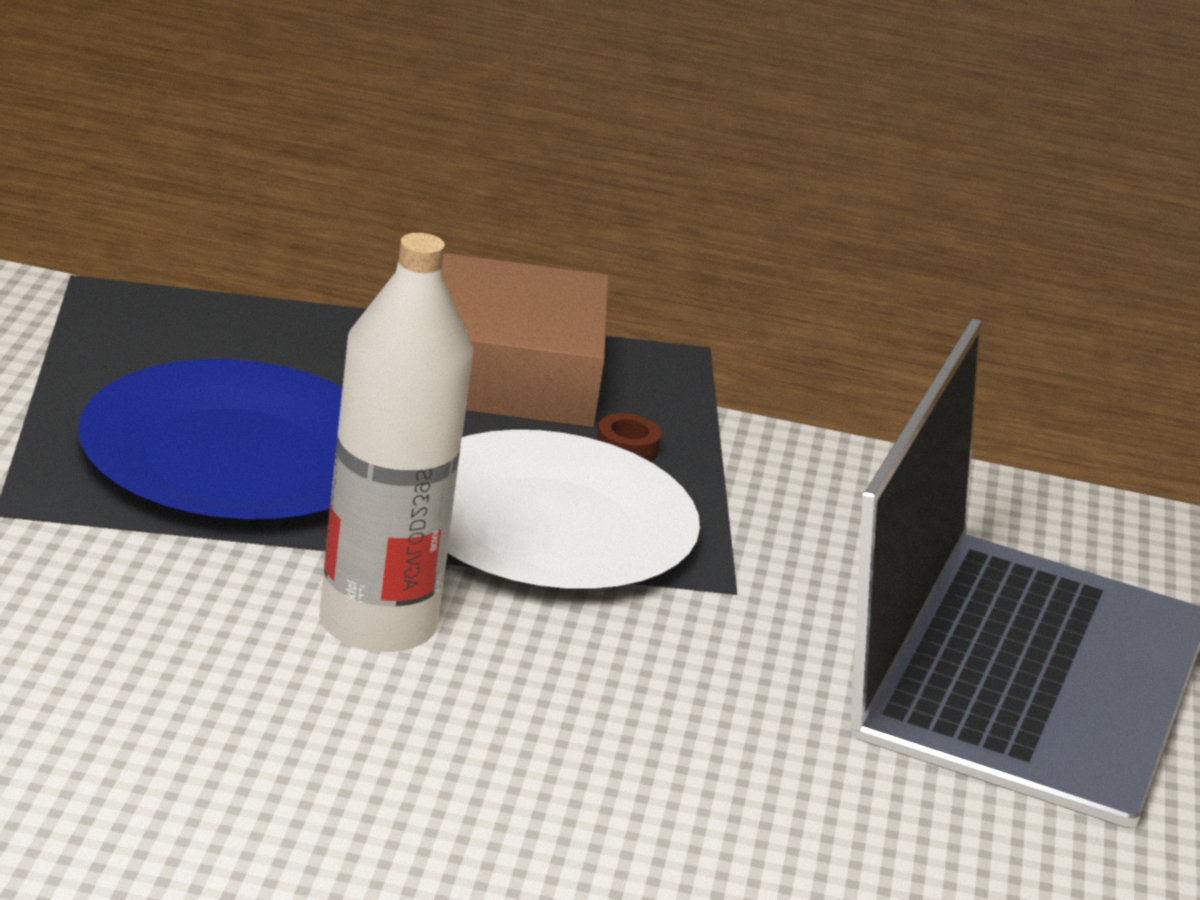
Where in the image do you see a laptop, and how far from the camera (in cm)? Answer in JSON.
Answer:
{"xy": [1004, 635], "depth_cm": 217.6}

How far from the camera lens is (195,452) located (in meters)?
2.256

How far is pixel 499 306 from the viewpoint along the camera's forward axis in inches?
94.79

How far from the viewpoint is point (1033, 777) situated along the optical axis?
201.8cm

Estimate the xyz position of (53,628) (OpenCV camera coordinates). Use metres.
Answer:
(-0.392, 0.128, 2.032)

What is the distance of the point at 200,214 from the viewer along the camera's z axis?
4205mm

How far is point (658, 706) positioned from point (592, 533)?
0.223 m

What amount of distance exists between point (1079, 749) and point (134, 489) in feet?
2.414

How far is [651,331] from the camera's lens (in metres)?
4.079

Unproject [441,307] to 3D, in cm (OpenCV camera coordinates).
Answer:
(-10.9, -9.8, 195.4)

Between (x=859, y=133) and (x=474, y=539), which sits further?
(x=859, y=133)

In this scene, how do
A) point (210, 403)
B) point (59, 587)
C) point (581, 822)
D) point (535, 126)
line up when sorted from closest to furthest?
point (581, 822) < point (59, 587) < point (210, 403) < point (535, 126)

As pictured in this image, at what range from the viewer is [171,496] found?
85.72 inches

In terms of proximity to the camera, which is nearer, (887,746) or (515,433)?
(887,746)

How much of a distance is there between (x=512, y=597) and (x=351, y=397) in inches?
9.84

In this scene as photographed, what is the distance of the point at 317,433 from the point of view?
7.564 feet

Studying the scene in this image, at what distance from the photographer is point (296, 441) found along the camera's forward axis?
2.293 m

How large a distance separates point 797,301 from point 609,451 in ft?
6.368
